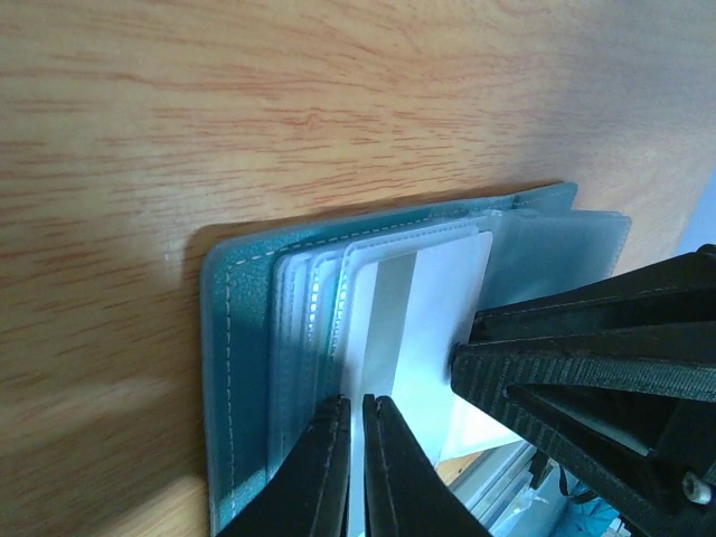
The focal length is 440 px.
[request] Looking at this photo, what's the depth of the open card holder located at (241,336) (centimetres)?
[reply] 7.7 cm.
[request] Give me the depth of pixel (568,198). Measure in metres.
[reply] 0.171 m.
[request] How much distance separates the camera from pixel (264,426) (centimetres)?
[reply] 8.9 cm.
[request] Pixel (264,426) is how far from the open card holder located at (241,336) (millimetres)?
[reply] 24 mm.
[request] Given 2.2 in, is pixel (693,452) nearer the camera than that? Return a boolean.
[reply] False
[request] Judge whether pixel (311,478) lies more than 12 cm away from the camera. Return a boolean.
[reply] False
